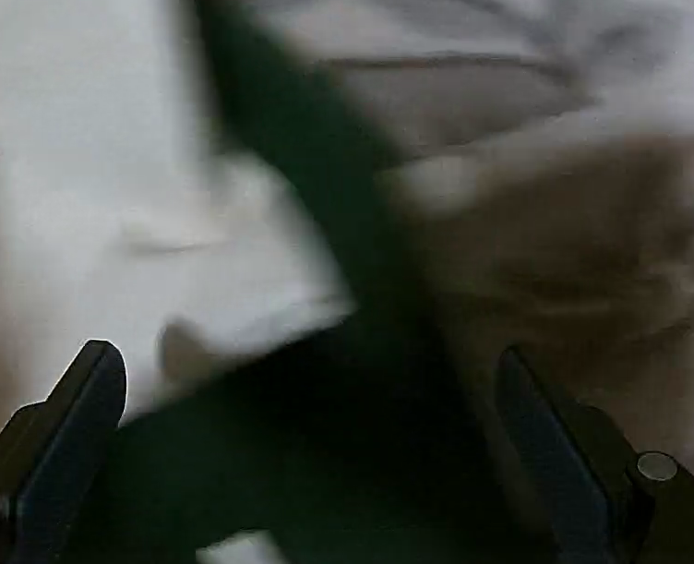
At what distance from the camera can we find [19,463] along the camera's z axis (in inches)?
2.86

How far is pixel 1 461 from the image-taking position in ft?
0.238

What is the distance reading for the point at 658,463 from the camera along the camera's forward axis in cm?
7.5

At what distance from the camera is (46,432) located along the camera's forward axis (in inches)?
3.16

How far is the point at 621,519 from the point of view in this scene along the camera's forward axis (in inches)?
2.72

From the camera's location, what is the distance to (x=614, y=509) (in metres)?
0.069
